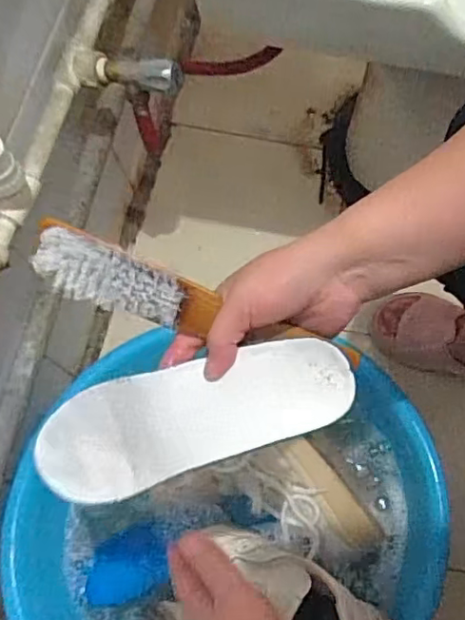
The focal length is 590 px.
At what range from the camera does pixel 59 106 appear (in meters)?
0.662

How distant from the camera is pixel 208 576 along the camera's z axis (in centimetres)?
37.1

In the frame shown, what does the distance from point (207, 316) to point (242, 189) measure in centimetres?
62.9

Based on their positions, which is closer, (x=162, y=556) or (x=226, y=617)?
(x=226, y=617)

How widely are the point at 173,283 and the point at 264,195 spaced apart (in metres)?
0.634

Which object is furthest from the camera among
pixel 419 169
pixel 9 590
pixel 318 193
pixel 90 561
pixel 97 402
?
pixel 318 193

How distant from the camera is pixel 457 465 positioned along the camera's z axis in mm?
759

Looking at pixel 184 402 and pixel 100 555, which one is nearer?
pixel 184 402

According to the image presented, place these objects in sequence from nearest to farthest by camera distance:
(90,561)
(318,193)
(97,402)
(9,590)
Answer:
(97,402)
(9,590)
(90,561)
(318,193)

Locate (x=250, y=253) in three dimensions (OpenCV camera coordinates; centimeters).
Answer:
(3.6, -8.9, 96.5)

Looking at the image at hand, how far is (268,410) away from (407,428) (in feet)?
1.088

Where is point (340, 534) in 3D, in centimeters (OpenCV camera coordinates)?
(12.6, 26.0, 65.5)

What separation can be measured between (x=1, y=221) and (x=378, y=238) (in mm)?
394

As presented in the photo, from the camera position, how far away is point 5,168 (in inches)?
22.67

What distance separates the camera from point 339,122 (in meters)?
0.990

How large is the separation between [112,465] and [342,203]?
64.0 cm

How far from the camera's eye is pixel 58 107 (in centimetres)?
66.2

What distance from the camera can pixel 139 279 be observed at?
0.369 meters

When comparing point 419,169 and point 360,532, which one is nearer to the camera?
point 419,169

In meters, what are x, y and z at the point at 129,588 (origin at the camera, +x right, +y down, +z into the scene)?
(-0.111, 0.313, 0.676)

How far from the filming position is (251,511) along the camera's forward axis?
68.8cm

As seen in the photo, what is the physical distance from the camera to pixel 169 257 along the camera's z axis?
99.1 centimetres

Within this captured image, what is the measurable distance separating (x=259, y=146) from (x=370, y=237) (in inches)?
26.78
